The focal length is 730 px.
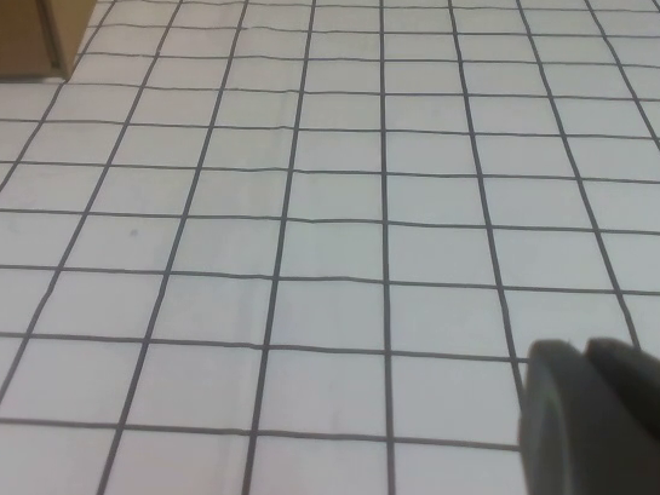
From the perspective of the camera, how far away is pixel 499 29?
0.493 meters

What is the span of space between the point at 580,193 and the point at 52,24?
304 mm

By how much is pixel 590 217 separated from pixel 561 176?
0.107ft

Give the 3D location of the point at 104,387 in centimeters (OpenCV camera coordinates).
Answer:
(-8.5, 5.3, 27.5)

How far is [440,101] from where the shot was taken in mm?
427

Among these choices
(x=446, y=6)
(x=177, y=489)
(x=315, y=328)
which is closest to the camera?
(x=177, y=489)

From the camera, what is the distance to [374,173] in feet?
1.233

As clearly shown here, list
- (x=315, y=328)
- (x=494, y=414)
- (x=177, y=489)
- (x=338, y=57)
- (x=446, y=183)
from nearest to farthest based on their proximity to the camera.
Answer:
1. (x=177, y=489)
2. (x=494, y=414)
3. (x=315, y=328)
4. (x=446, y=183)
5. (x=338, y=57)

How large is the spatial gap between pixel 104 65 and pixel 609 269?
31.9cm

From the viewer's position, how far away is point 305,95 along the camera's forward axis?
432 mm

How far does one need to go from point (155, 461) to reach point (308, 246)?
122 millimetres

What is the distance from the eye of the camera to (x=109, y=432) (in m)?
0.260

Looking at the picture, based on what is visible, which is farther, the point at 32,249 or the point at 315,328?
the point at 32,249

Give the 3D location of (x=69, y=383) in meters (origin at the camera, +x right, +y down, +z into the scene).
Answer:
(-0.099, 0.052, 0.276)

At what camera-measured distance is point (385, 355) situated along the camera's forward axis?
288 millimetres

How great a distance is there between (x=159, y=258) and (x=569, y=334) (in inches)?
6.99

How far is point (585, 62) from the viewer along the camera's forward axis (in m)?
0.460

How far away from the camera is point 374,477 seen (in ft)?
0.815

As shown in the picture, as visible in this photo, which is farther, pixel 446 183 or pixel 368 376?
pixel 446 183

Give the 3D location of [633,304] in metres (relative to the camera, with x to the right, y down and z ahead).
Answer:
(0.125, 0.024, 0.310)

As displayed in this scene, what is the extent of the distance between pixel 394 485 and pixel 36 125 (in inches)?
11.33

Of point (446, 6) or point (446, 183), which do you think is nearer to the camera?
point (446, 183)

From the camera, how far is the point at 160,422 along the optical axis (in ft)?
0.864
